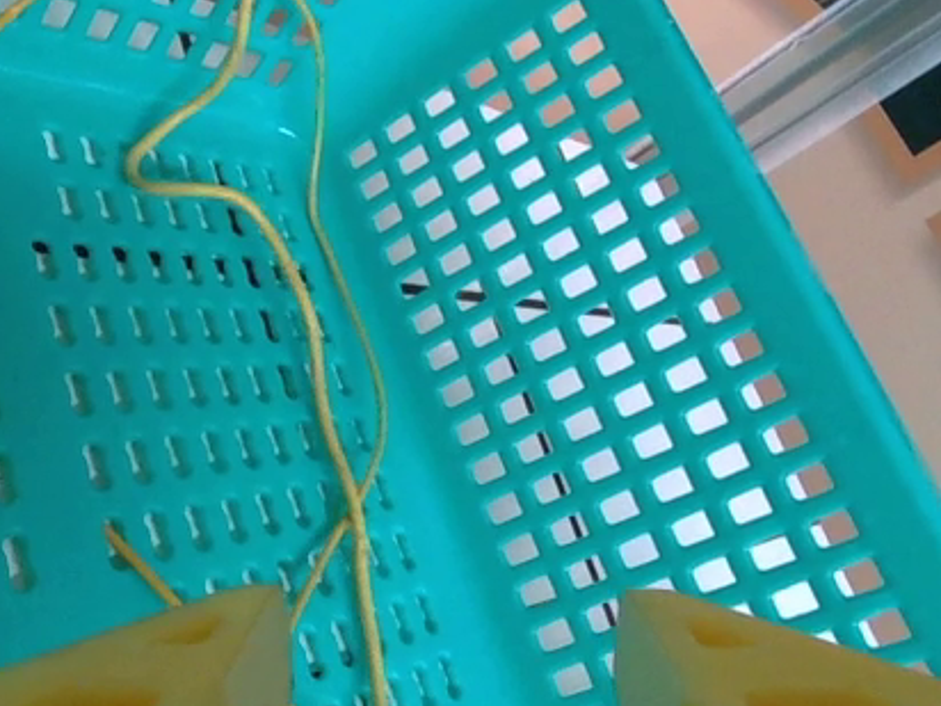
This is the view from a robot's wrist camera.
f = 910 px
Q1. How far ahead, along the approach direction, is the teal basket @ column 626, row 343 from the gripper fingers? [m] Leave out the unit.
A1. 0.128

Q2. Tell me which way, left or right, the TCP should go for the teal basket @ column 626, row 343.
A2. right

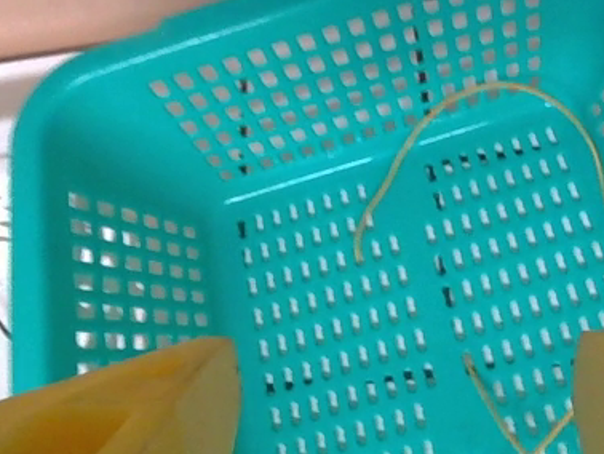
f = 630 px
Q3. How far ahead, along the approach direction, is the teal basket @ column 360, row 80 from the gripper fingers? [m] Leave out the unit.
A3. 0.194

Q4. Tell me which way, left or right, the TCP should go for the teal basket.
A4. left

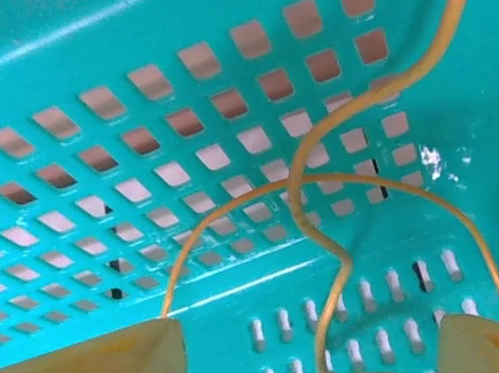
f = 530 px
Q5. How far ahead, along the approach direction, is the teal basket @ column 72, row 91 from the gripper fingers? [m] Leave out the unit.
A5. 0.024

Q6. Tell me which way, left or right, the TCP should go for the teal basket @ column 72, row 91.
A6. left

